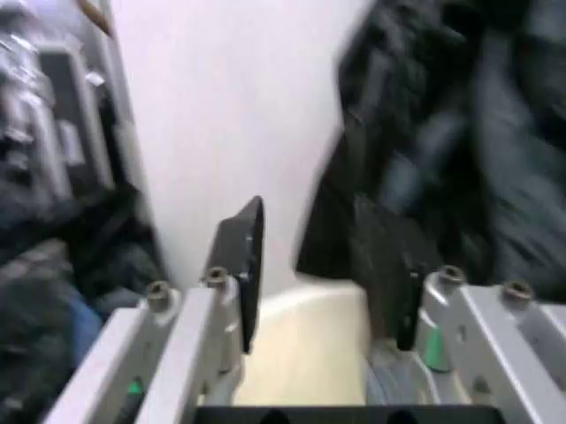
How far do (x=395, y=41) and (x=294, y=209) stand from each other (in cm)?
26.0

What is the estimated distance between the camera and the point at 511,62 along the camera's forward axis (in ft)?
0.911

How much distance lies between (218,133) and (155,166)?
0.817 feet

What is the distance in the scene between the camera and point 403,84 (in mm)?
341

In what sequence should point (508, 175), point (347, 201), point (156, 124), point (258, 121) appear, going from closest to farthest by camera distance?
point (508, 175), point (347, 201), point (258, 121), point (156, 124)

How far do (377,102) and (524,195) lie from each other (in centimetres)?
17.1

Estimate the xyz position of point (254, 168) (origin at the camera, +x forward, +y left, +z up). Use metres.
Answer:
(0.553, 0.049, 0.067)

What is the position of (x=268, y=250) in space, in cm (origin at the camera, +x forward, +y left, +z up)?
(57.6, 2.3, -5.4)

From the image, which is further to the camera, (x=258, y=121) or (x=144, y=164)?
(x=144, y=164)

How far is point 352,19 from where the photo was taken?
0.397m

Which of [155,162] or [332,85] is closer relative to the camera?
[332,85]

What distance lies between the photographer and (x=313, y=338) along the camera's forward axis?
0.330m

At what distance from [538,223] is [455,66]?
0.147 meters

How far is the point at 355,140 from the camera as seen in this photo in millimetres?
378

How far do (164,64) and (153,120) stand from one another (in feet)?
0.373

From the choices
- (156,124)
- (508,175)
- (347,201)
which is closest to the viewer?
(508,175)

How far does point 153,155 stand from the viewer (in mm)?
732

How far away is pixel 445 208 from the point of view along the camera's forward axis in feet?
1.133

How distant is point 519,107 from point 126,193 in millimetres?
1068

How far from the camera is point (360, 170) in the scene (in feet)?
1.258

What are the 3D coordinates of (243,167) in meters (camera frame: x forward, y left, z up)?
(0.568, 0.072, 0.070)

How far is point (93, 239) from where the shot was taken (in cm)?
87.2

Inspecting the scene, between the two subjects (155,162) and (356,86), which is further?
(155,162)
